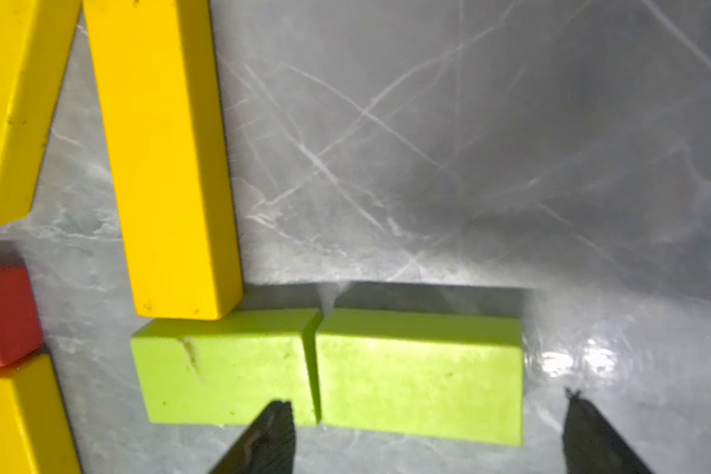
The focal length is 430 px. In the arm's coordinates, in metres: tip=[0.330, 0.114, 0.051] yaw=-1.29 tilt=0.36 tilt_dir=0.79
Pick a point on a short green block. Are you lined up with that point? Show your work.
Short green block: pixel (415, 374)
Spot straight below the gripper: (433, 354)
Error right in the image ≈ -0.005 m
Error up in the image ≈ -0.007 m
Image right, in the arm's axes = (cos(yaw), sin(yaw)) = (cos(-1.29), sin(-1.29)) = (0.277, -0.961)
Image up, in the arm's axes = (-sin(yaw), cos(yaw)) = (0.961, 0.277)
Move = error right × image right + error up × image up = -0.005 × (0.277, -0.961) + (-0.007) × (0.961, 0.277) = (-0.008, 0.003) m
Goal = tip + move = (0.330, 0.114) + (-0.008, 0.003) = (0.322, 0.117) m
Distance to move = √((-0.008)² + 0.003²) = 0.009 m
Lined up (within 0.02 m)? 0.009 < 0.02, so yes
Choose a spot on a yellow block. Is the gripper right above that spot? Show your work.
Yellow block: pixel (150, 30)
Spot straight below the gripper: (433, 354)
Error right in the image ≈ -0.079 m
Error up in the image ≈ 0.084 m
Image right, in the arm's axes = (cos(yaw), sin(yaw)) = (cos(-1.29), sin(-1.29)) = (0.277, -0.961)
Image up, in the arm's axes = (-sin(yaw), cos(yaw)) = (0.961, 0.277)
Move = error right × image right + error up × image up = -0.079 × (0.277, -0.961) + 0.084 × (0.961, 0.277) = (0.059, 0.099) m
Goal = tip + move = (0.330, 0.114) + (0.059, 0.099) = (0.389, 0.213) m
Distance to move = √(0.059² + 0.099²) = 0.115 m
Lined up (within 0.02 m)? 0.115 ≥ 0.02, so no
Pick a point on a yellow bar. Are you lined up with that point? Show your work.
Yellow bar: pixel (5, 401)
Spot straight below the gripper: (433, 354)
Error right in the image ≈ -0.153 m
Error up in the image ≈ -0.032 m
Image right, in the arm's axes = (cos(yaw), sin(yaw)) = (cos(-1.29), sin(-1.29)) = (0.277, -0.961)
Image up, in the arm's axes = (-sin(yaw), cos(yaw)) = (0.961, 0.277)
Move = error right × image right + error up × image up = -0.153 × (0.277, -0.961) + (-0.032) × (0.961, 0.277) = (-0.073, 0.138) m
Goal = tip + move = (0.330, 0.114) + (-0.073, 0.138) = (0.257, 0.252) m
Distance to move = √((-0.073)² + 0.138²) = 0.156 m
Lined up (within 0.02 m)? 0.156 ≥ 0.02, so no
